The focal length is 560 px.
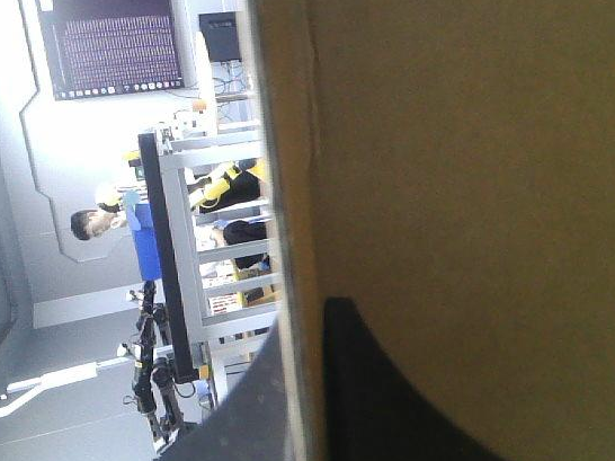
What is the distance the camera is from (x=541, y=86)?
14.1cm

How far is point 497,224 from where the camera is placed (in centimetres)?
14.9

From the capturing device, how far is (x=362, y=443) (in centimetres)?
6.9

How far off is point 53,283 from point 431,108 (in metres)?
4.504

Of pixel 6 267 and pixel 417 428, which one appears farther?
pixel 6 267

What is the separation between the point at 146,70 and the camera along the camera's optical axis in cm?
406.7

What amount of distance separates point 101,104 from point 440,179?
4.259 meters

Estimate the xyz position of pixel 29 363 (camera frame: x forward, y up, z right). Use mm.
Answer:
(3899, -894, -1876)

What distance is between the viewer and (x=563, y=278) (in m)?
0.155

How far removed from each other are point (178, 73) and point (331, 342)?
14.161 ft

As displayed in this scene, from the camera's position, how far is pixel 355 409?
3.05 inches

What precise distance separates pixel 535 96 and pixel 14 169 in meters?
4.359

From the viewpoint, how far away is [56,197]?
159.71 inches

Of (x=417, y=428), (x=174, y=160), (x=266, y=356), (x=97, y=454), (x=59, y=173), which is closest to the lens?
(x=417, y=428)

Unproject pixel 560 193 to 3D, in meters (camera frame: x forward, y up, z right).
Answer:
(0.148, 0.010, 0.067)

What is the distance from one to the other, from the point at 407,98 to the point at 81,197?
430.9 cm

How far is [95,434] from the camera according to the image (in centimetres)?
326.8

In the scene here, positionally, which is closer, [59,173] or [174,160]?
[174,160]

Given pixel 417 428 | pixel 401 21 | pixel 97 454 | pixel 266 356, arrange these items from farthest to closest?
pixel 97 454
pixel 401 21
pixel 266 356
pixel 417 428

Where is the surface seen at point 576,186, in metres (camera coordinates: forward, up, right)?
(0.148, 0.012, 0.071)

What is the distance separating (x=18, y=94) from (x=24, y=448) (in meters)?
2.266

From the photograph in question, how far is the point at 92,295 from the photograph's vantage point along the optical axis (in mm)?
4288
